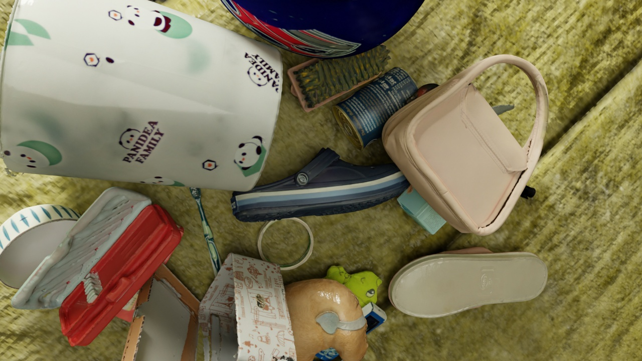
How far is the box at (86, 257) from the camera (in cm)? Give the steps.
Edge pixels: (169, 214), (61, 332)
Physical size across the line of sight: about 20.0 cm
Size in the image = sqrt((169 - 61)^2 + (332 - 214)^2) = 160 px
Focal length: about 460 px
Distance = focal length * physical size / size in the image = 460 * 20.0 / 160 = 57.5 cm
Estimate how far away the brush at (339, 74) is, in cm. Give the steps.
Edge pixels: (292, 93), (386, 46)
Physical size across the line of sight: about 14.6 cm
Size in the image = sqrt((386 - 292)^2 + (93 - 46)^2) = 105 px
Distance = focal length * physical size / size in the image = 460 * 14.6 / 105 = 64.0 cm
